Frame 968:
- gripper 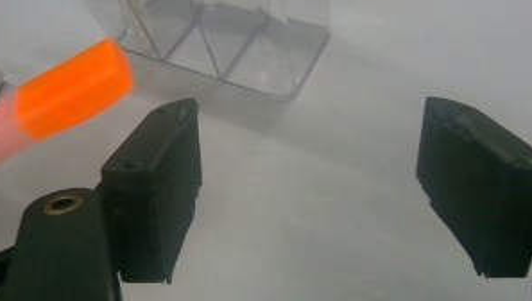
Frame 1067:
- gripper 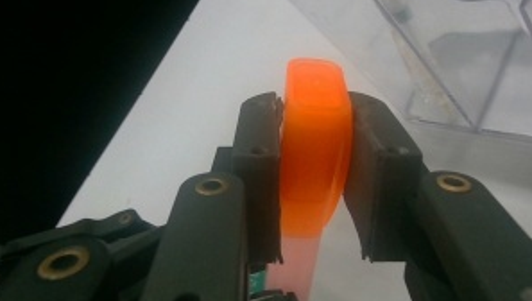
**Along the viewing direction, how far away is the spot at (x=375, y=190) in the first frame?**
I'd say 17.1 cm.

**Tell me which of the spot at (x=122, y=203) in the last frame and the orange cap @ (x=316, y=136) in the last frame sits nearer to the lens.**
The nearer one is the orange cap @ (x=316, y=136) in the last frame.

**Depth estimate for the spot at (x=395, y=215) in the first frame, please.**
Roughly 16.4 cm.

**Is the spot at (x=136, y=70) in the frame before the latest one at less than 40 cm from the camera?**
yes

